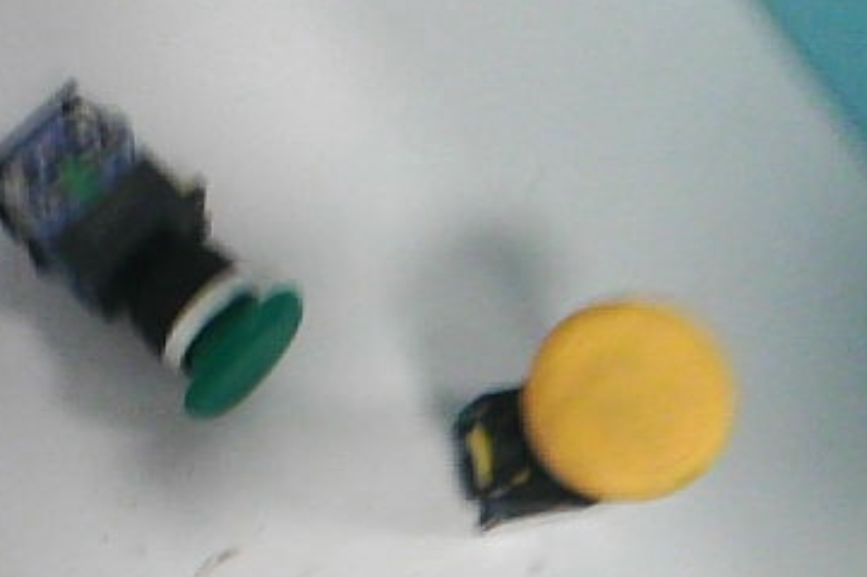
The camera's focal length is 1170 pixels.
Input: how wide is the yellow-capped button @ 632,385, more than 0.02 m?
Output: yes
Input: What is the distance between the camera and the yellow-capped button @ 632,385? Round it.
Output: roughly 22 cm
